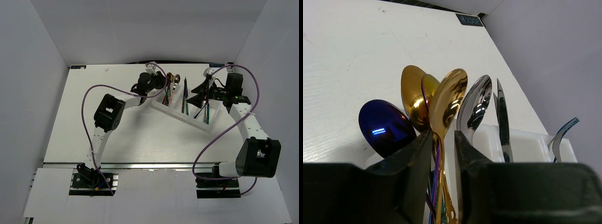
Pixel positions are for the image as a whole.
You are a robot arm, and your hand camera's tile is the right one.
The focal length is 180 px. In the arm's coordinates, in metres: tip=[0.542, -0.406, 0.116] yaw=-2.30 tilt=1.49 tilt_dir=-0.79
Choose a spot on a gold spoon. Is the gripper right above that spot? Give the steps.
Gold spoon: at (449, 93)
Spot straight below the gripper: (440, 135)
Gap right in the image ≈ -0.007 m (as if seen from straight overhead; perspective puts the point's pixel right of the landing spot)
Gap up in the image ≈ 0.029 m
Image right, in the arm's axes = (cos(yaw), sin(yaw)) = (cos(-2.30), sin(-2.30)) = (-0.666, -0.746)
Image up, in the arm's axes = (-sin(yaw), cos(yaw)) = (0.746, -0.666)
Move = gap right × image right + gap up × image up = -0.007 × (-0.666, -0.746) + 0.029 × (0.746, -0.666) = (0.026, -0.014) m
New position = tip + move = (0.542, -0.406) + (0.026, -0.014) = (0.568, -0.420) m
Distance to move = √(0.026² + (-0.014)²) = 0.030 m
Lined up (within 0.02 m)? 0.030 ≥ 0.02, so no
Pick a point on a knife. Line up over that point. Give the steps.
Knife: at (502, 121)
Spot straight below the gripper: (440, 135)
Gap right in the image ≈ 0.088 m
Gap up in the image ≈ 0.045 m
Image right, in the arm's axes = (cos(yaw), sin(yaw)) = (cos(-2.30), sin(-2.30)) = (-0.666, -0.746)
Image up, in the arm's axes = (-sin(yaw), cos(yaw)) = (0.746, -0.666)
Move = gap right × image right + gap up × image up = 0.088 × (-0.666, -0.746) + 0.045 × (0.746, -0.666) = (-0.025, -0.096) m
New position = tip + move = (0.542, -0.406) + (-0.025, -0.096) = (0.517, -0.502) m
Distance to move = √((-0.025)² + (-0.096)²) = 0.099 m
Lined up before the move (within 0.02 m)? 0.099 ≥ 0.02, so no
